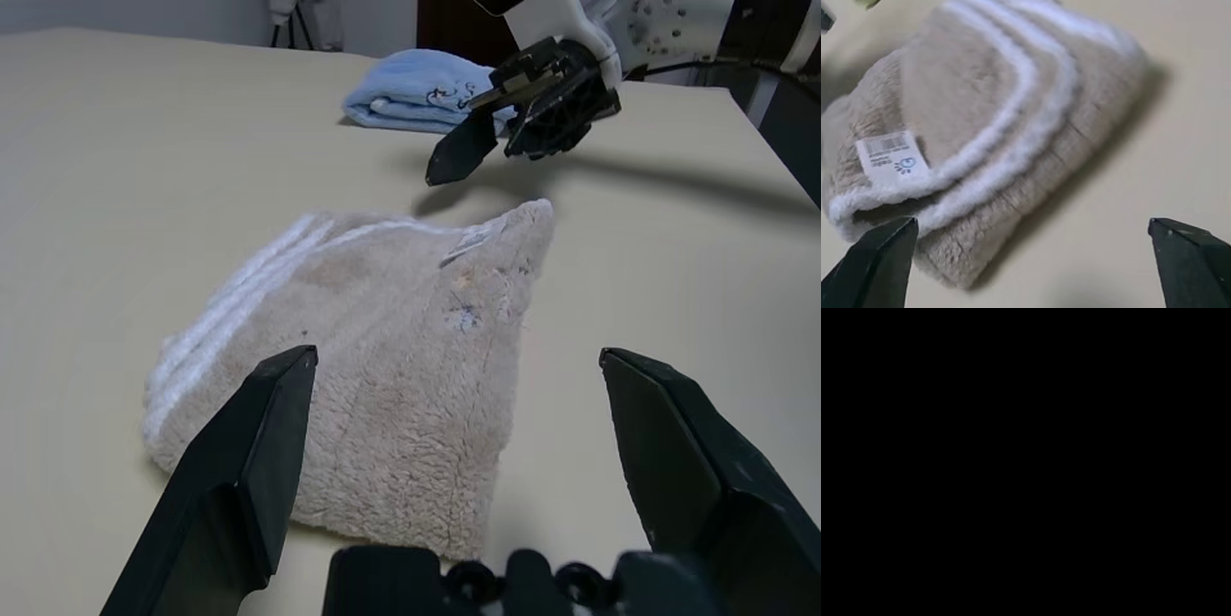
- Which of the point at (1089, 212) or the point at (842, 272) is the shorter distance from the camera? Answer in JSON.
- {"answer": "point at (842, 272)"}
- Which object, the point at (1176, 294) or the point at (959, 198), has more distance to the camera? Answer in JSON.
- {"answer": "point at (959, 198)"}
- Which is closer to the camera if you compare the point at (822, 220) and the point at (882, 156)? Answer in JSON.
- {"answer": "point at (882, 156)"}
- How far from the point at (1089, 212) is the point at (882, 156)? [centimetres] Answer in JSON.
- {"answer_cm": 9.9}
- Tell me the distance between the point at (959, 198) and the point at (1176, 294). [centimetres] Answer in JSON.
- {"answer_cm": 9.9}
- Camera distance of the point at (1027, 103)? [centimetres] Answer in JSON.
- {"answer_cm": 19.1}
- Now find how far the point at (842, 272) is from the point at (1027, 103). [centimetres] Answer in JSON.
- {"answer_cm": 11.9}
